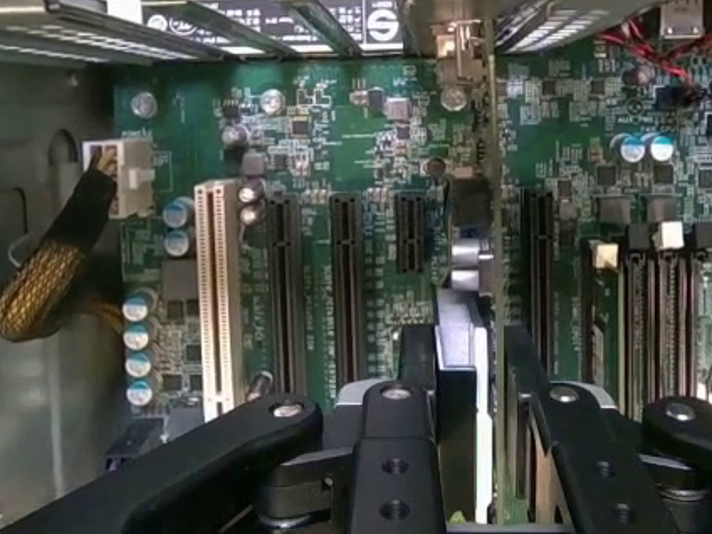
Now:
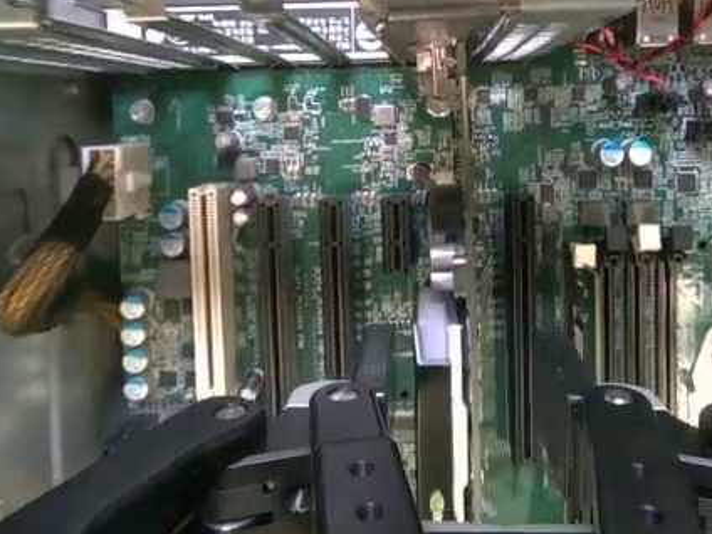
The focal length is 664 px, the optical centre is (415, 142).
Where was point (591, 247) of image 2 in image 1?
[613, 245]
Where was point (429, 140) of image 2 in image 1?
[443, 134]
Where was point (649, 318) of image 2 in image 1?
[668, 317]
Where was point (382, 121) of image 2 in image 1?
[394, 115]
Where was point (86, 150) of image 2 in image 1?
[87, 145]
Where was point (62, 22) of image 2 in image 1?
[70, 7]
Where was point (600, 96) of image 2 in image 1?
[620, 89]
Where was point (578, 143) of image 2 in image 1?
[597, 138]
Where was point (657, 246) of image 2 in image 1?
[679, 243]
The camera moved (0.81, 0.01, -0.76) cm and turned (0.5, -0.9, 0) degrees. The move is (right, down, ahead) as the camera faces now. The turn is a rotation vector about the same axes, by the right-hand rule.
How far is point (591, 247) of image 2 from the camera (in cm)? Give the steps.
In image 1: (613, 245)
Lens distortion: small
With the camera's turn undone = (613, 245) rotated by (-0.5, 0.9, 0) degrees = (625, 251)
Parallax in x = 625 - 591 = 34 px
Pixels from centre = 625 - 415 = 210 px
Depth = (focal length · move right - pixels from centre · move ahead) / parallax = (664 · 0.81 - 210 · (-0.76)) / 34 = (537.84 - (-159.6)) / 34 = 697.44 / 34 = 20.5 cm
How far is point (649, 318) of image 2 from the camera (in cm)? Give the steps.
In image 1: (668, 317)
Lens distortion: small
With the camera's turn undone = (668, 317) rotated by (-0.5, 0.9, 0) degrees = (681, 324)
Parallax in x = 681 - 649 = 32 px
Pixels from centre = 681 - 415 = 266 px
Depth = (focal length · move right - pixels from centre · move ahead) / parallax = (664 · 0.81 - 266 · (-0.76)) / 32 = (537.84 - (-202.16)) / 32 = 740 / 32 = 23.1 cm
